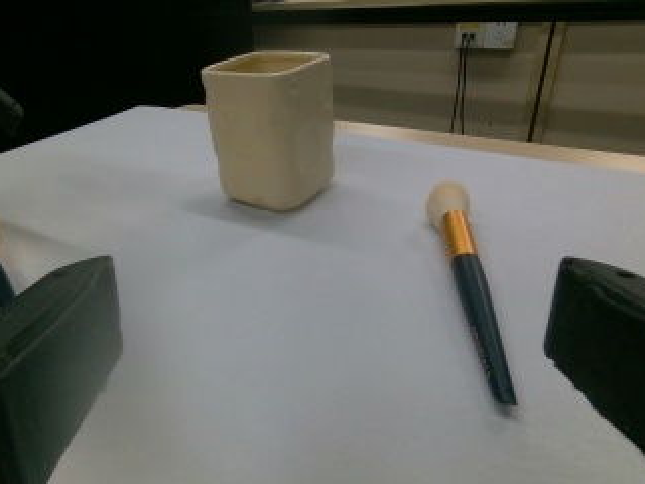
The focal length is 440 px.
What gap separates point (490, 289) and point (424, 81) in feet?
4.476

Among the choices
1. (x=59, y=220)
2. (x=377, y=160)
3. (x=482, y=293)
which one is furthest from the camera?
(x=377, y=160)

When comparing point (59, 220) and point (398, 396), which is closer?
point (398, 396)

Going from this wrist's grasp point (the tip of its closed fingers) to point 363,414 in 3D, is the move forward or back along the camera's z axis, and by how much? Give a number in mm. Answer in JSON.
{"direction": "forward", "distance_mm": 80}

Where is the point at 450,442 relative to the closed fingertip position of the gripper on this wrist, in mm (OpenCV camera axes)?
(51, 75, 68)

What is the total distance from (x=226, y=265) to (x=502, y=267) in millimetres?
177

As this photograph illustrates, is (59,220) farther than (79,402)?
Yes

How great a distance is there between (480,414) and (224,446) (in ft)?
0.359

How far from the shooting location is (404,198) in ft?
1.197

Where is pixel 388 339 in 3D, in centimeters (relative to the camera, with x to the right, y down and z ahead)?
(3.4, 5.1, 23.1)

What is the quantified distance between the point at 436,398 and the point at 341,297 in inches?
3.24

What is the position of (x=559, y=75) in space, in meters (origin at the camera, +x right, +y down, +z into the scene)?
(0.694, -0.490, 1.332)

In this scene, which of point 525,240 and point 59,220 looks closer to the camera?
point 525,240

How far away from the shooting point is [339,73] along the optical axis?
160.3cm

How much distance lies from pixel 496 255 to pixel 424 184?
0.113m

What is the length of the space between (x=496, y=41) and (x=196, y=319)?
54.55 inches

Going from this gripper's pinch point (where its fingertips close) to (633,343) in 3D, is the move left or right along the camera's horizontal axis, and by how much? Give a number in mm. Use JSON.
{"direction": "right", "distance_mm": 48}

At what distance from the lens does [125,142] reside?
1.739 feet

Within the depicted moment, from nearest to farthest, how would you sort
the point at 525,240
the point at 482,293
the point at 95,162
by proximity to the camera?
the point at 482,293 → the point at 525,240 → the point at 95,162

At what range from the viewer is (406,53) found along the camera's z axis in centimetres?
146.6

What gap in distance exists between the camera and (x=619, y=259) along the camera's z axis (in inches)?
11.13

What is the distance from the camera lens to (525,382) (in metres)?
0.205

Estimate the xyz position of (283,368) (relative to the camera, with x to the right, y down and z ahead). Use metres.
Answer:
(-0.020, 0.063, 0.217)

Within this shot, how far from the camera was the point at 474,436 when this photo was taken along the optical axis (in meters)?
0.183

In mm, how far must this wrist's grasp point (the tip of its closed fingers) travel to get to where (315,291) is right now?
156

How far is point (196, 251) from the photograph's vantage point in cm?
31.0

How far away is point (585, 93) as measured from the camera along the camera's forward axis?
1.324 m
